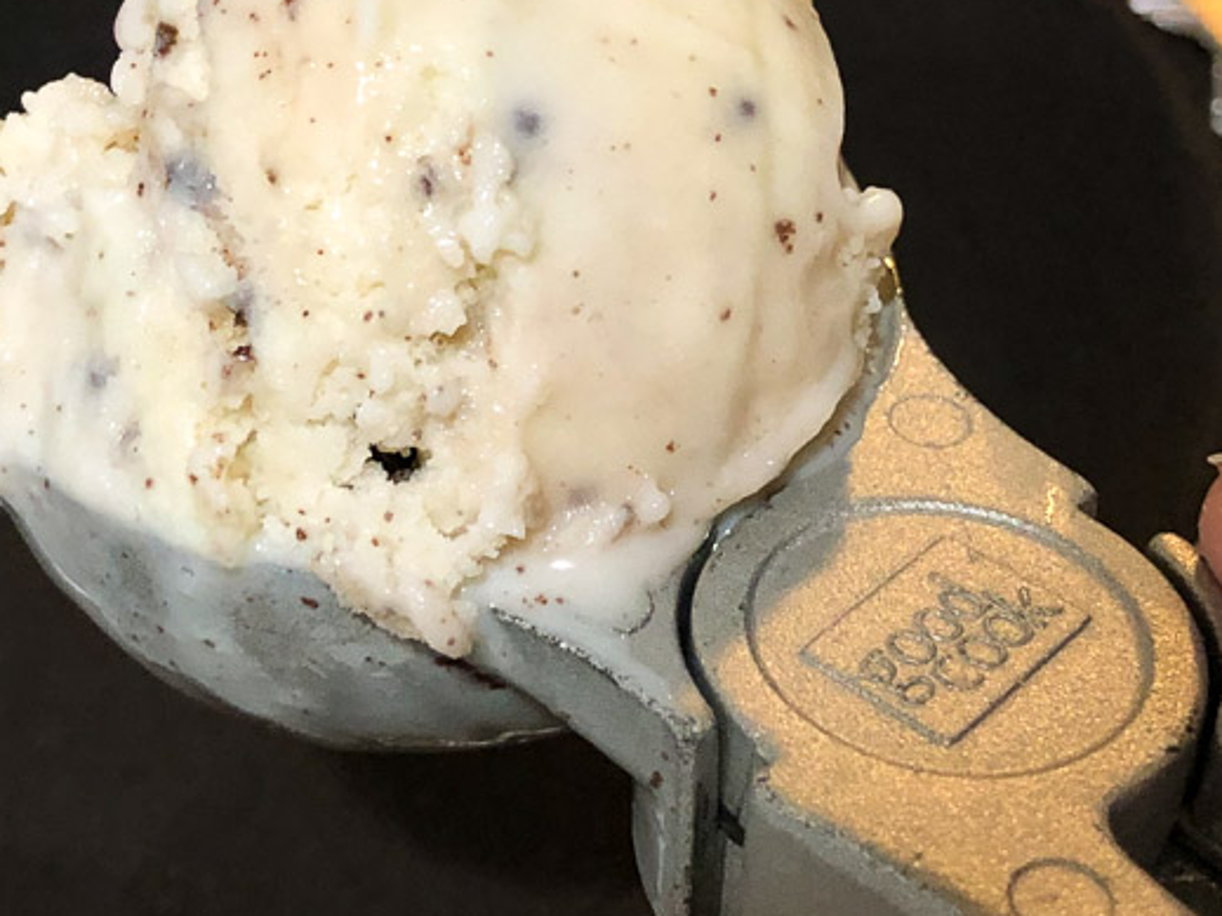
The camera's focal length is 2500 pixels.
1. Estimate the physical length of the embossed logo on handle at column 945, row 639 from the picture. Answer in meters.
0.017 m
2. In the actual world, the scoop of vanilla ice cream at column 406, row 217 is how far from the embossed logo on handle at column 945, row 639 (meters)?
0.043 m
